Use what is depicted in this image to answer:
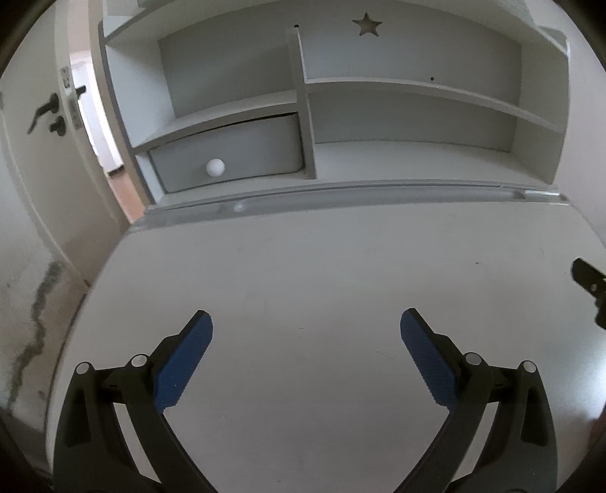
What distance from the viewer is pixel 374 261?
200 mm

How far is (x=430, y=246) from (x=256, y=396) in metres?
0.199

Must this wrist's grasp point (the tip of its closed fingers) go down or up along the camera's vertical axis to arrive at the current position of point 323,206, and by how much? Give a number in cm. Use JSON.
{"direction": "up", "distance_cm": 8.4}

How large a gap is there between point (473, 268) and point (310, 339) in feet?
0.547

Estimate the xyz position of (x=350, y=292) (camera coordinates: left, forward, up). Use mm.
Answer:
(-38, 182, -34)

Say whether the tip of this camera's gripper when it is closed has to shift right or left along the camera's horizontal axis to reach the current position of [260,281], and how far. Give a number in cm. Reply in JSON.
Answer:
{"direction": "left", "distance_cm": 3.6}

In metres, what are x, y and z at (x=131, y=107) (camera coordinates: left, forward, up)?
(0.240, 0.213, 0.199)

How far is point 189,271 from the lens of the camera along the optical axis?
214 millimetres

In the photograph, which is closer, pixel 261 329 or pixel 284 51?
pixel 261 329

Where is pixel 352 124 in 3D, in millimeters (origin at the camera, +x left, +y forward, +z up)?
(-88, 366, 223)

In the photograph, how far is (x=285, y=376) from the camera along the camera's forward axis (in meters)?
0.140

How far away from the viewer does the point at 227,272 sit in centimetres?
20.9

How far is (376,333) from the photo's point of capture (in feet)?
0.509

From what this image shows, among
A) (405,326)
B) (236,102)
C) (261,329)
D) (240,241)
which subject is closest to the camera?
(405,326)

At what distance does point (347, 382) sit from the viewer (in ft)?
0.437

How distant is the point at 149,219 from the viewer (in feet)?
0.957

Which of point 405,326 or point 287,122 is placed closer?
point 405,326

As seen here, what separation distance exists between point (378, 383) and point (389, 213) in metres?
0.176

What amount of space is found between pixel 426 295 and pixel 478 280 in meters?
0.063

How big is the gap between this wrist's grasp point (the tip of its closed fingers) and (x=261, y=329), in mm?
53

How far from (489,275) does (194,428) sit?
282mm

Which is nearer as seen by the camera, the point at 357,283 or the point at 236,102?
the point at 357,283

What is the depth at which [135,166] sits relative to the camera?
255mm

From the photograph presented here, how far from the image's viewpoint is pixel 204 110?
1.020 feet

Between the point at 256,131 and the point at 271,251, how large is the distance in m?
0.154

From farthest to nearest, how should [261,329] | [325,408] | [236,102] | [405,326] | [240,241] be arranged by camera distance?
[236,102], [240,241], [261,329], [325,408], [405,326]

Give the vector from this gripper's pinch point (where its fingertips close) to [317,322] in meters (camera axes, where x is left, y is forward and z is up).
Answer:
(-0.011, 0.037, -0.019)
